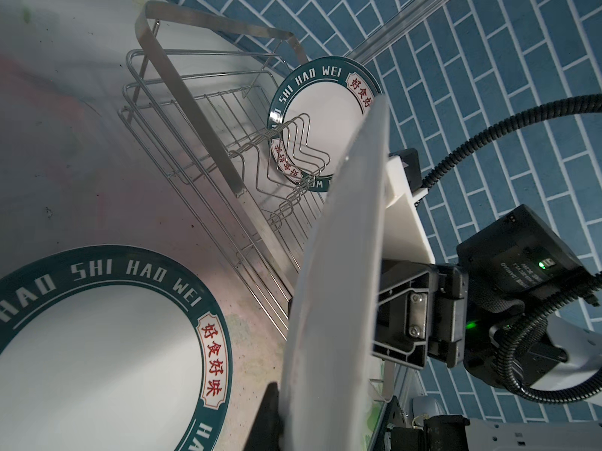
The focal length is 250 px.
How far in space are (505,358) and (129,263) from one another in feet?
0.973

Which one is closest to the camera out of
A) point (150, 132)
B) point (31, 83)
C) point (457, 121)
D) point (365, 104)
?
point (31, 83)

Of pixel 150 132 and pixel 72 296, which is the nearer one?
pixel 72 296

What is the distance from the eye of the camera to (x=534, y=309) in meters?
0.169

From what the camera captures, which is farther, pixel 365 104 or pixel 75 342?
pixel 365 104

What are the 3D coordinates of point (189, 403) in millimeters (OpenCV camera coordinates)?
(-97, 146, 207)

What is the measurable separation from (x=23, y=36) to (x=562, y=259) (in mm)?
423

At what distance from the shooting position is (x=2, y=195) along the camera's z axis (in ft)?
0.540

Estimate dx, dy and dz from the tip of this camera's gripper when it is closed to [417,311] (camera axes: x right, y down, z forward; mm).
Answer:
(71, -12, 55)

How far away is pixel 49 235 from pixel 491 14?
810mm

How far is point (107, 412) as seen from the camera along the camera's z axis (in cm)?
16.5

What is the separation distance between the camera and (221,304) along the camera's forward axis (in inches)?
10.69

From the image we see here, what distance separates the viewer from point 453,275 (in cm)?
16.0

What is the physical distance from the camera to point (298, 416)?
65 mm

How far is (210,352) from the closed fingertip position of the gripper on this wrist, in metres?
0.175

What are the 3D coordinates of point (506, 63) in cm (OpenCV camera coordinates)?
(42.4, -31.1, 57.2)

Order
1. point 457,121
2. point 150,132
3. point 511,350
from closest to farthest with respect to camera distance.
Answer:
point 511,350
point 150,132
point 457,121

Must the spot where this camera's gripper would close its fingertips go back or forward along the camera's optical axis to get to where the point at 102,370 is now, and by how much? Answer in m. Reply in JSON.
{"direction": "forward", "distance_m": 0.081}

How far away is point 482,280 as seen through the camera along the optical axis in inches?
7.48

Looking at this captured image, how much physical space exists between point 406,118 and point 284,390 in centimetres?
71.9

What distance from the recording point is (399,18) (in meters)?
0.637

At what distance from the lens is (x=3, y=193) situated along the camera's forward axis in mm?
166

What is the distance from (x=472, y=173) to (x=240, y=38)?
57.3 centimetres

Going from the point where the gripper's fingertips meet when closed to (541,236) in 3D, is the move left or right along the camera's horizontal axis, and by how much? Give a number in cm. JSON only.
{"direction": "right", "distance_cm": 15.9}

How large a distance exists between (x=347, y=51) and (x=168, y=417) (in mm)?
780

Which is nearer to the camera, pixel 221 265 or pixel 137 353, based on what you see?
pixel 137 353

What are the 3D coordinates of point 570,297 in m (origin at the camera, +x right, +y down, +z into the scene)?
(0.164, 0.041, 0.158)
